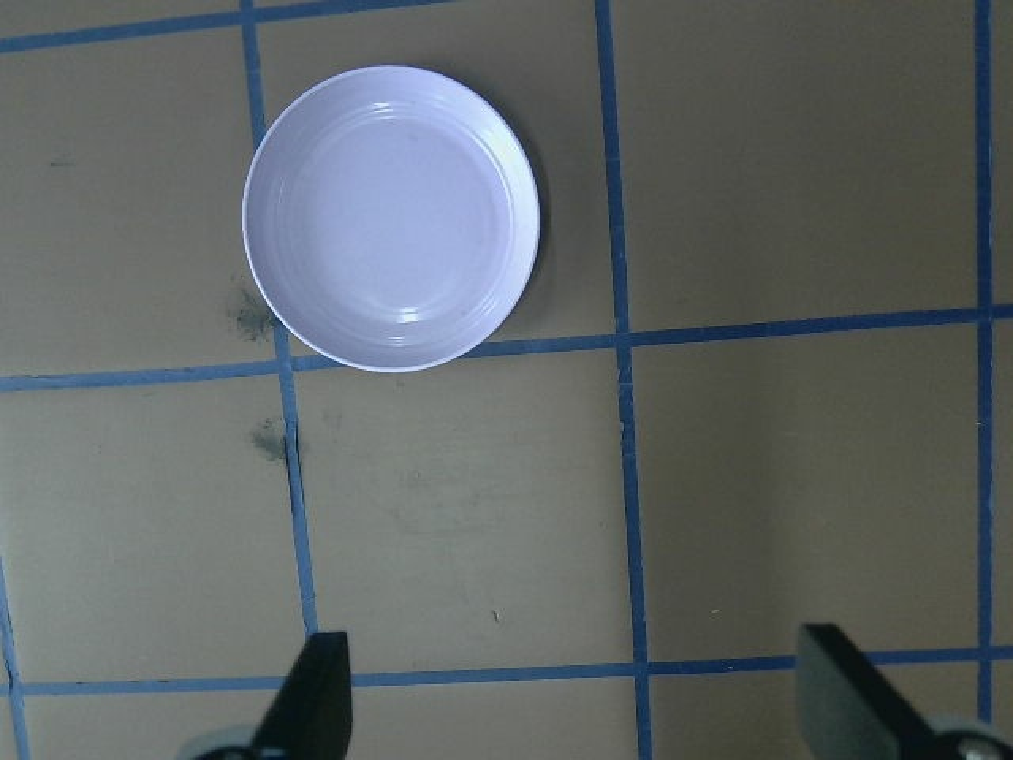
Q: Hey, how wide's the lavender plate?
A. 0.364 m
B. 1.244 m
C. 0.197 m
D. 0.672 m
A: C.
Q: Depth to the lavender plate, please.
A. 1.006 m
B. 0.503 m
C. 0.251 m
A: B.
